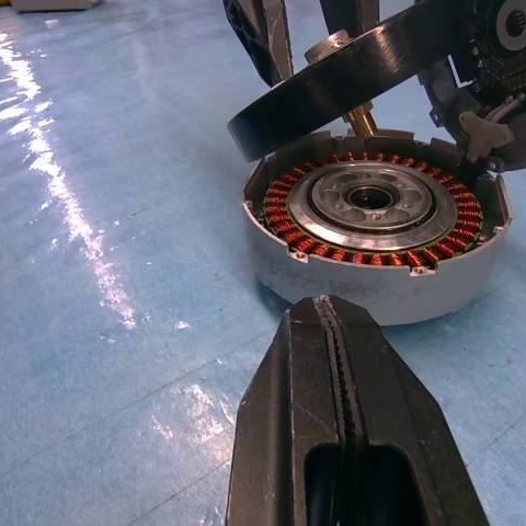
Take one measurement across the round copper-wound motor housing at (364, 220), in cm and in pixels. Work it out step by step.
Actual size ~ 8.9 cm
Edges: (243, 190), (497, 254)
Size in pixels = sqrt((497 - 243)**2 + (254 - 190)**2) = 262 px
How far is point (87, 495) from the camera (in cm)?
11.9
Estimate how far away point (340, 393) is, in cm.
6.7
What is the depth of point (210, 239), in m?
0.197
